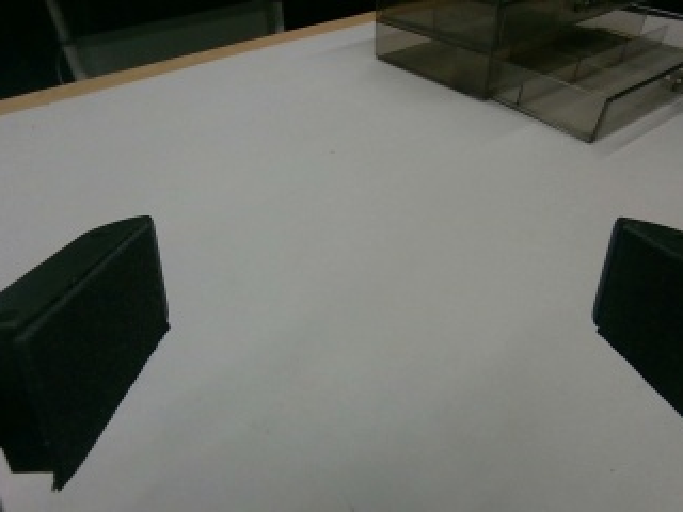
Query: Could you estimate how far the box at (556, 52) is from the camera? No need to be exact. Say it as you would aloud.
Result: forty-two centimetres
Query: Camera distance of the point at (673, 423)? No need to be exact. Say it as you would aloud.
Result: sixteen centimetres
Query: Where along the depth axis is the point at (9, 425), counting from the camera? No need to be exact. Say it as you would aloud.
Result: six centimetres
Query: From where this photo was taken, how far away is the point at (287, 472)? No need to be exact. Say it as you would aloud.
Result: fifteen centimetres
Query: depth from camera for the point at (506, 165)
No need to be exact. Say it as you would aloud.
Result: twenty-nine centimetres
